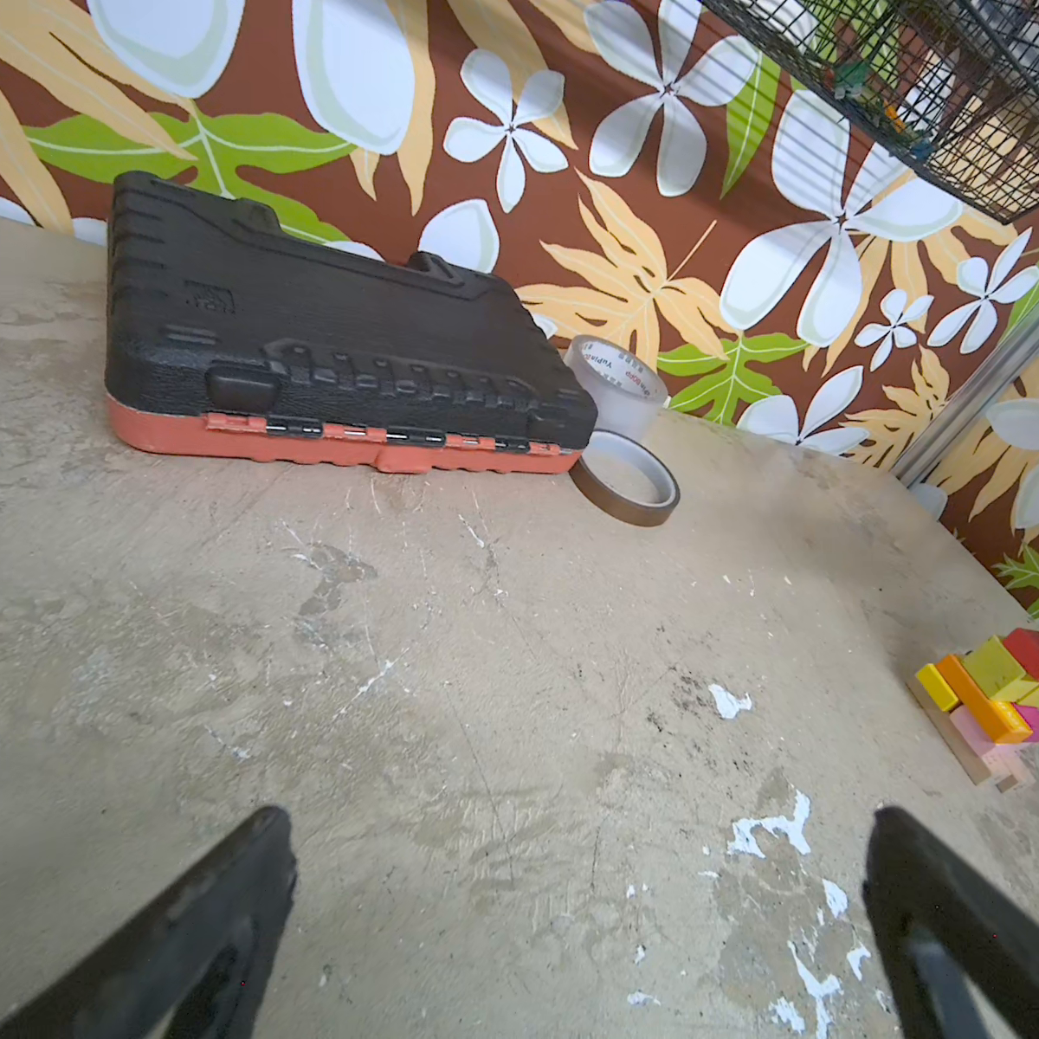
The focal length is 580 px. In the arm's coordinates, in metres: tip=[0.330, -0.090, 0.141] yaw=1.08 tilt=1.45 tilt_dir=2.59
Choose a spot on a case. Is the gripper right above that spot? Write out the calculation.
Case: pixel (285, 348)
Going straight down, the gripper lands: below the image
Error right in the image ~ -0.123 m
Error up in the image ~ 0.227 m
Image right, in the arm's axes = (cos(yaw), sin(yaw)) = (cos(1.08), sin(1.08)) = (0.471, 0.882)
Image up, in the arm's axes = (-sin(yaw), cos(yaw)) = (-0.882, 0.471)
Move = error right * image right + error up * image up = -0.123 * (0.471, 0.882) + 0.227 * (-0.882, 0.471) = (-0.258, -0.002) m
New position = tip + move = (0.330, -0.090) + (-0.258, -0.002) = (0.072, -0.092) m
Distance to move = sqrt((-0.258)**2 + (-0.002)**2) = 0.258 m
Lined up (within 0.02 m)? 0.258 >= 0.02, so no
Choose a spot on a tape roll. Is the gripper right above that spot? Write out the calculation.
Tape roll: pixel (643, 510)
Going straight down, the gripper lands: below the image
Error right in the image ~ 0.107 m
Error up in the image ~ 0.298 m
Image right, in the arm's axes = (cos(yaw), sin(yaw)) = (cos(1.08), sin(1.08)) = (0.471, 0.882)
Image up, in the arm's axes = (-sin(yaw), cos(yaw)) = (-0.882, 0.471)
Move = error right * image right + error up * image up = 0.107 * (0.471, 0.882) + 0.298 * (-0.882, 0.471) = (-0.212, 0.235) m
New position = tip + move = (0.330, -0.090) + (-0.212, 0.235) = (0.118, 0.145) m
Distance to move = sqrt((-0.212)**2 + 0.235**2) = 0.316 m
Lined up (within 0.02 m)? 0.316 >= 0.02, so no
